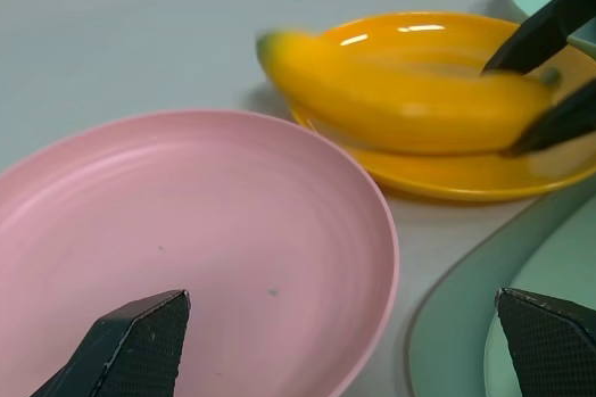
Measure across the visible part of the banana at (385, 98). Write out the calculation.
Real size ≈ 14.2 cm
Edges: (268, 76), (524, 126)
Size in pixels = √((524 - 268)² + (126 - 76)²) = 261 px
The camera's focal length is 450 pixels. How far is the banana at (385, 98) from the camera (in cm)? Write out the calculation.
Distance = focal length × real size / size in pixels = 450 × 14.2 / 261 = 24.5 cm
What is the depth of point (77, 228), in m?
0.220
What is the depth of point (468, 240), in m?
0.214
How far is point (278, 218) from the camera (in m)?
0.221
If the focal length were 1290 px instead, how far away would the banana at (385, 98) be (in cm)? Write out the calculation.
Distance = focal length × real size / size in pixels = 1290 × 14.2 / 261 = 70.2 cm
